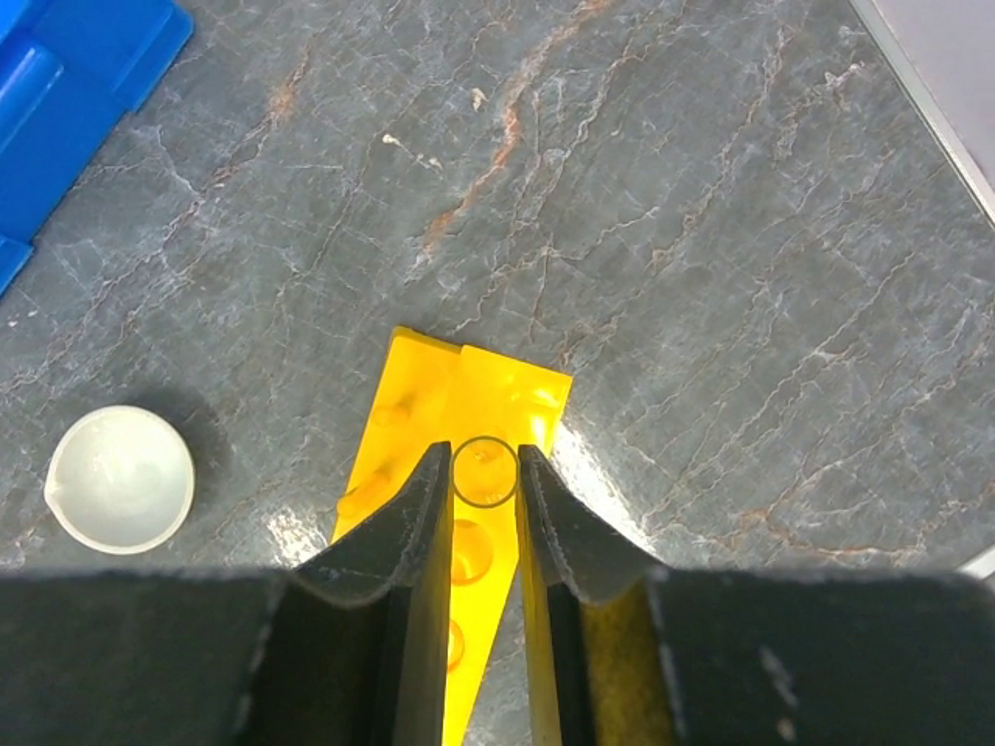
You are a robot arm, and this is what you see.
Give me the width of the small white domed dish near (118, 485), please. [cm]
6.5 cm
